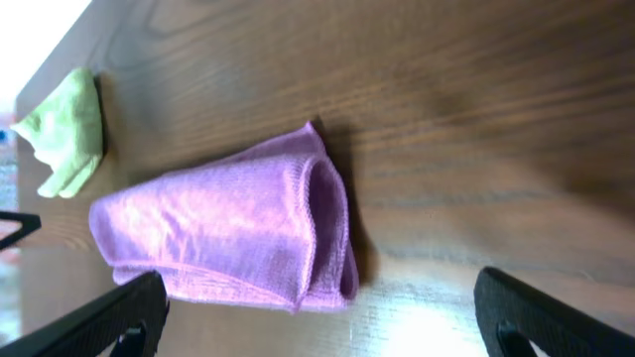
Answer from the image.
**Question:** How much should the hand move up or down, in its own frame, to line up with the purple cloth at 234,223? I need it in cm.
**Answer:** down 4.6 centimeters

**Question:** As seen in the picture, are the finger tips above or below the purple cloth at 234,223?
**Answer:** below

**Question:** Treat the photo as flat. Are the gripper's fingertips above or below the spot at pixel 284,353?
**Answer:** above

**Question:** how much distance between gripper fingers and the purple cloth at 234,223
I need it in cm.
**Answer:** 13.1 centimeters

